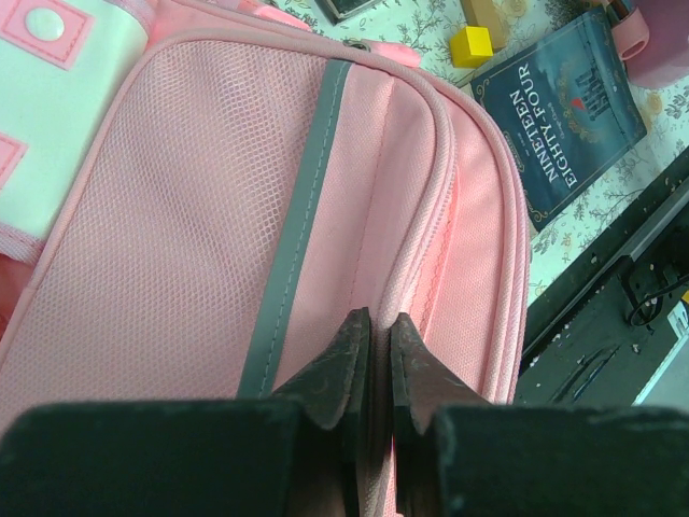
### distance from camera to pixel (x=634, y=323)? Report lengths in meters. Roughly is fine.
0.45 m

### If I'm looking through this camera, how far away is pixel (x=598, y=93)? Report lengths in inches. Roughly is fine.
17 in

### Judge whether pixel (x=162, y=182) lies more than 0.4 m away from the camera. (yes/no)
no

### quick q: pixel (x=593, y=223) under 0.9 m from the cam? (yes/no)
yes

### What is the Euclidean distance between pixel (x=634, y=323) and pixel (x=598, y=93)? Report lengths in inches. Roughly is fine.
9 in

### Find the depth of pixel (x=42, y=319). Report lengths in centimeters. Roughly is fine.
15 cm

